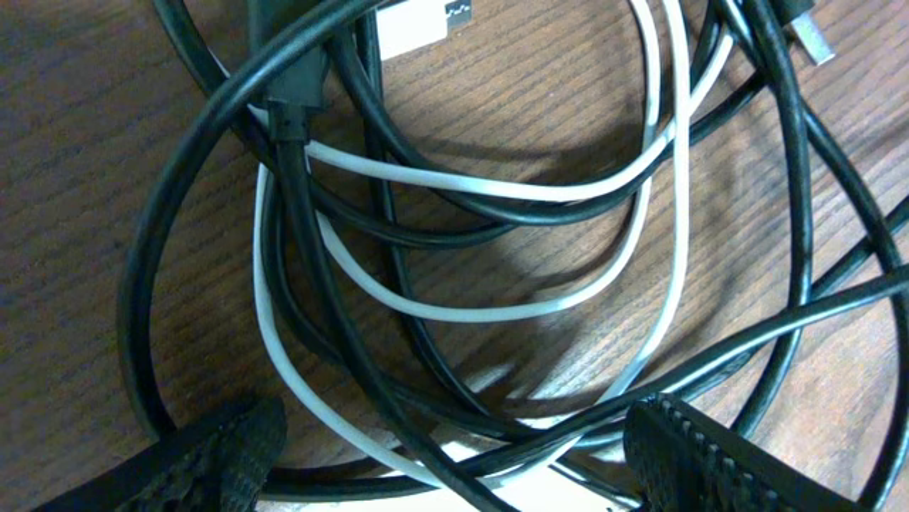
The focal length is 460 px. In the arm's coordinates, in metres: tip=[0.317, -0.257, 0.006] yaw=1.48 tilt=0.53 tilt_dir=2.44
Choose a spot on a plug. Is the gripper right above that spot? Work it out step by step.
Plug: at (797, 22)
Where the gripper would land: (439, 403)
Gap right in the image: about 0.096 m
Gap up in the image: about 0.097 m
Image right, in the arm's axes = (cos(yaw), sin(yaw)) = (cos(1.48), sin(1.48)) = (0.091, 0.996)
Image up, in the arm's axes = (-sin(yaw), cos(yaw)) = (-0.996, 0.091)
Move = gap right * image right + gap up * image up = 0.096 * (0.091, 0.996) + 0.097 * (-0.996, 0.091) = (-0.088, 0.104) m
Goal = tip + move = (0.317, -0.257) + (-0.088, 0.104) = (0.229, -0.153) m
Length of the move = sqrt((-0.088)^2 + 0.104^2) = 0.136 m
Lined up (within 0.02 m)? 0.136 >= 0.02, so no
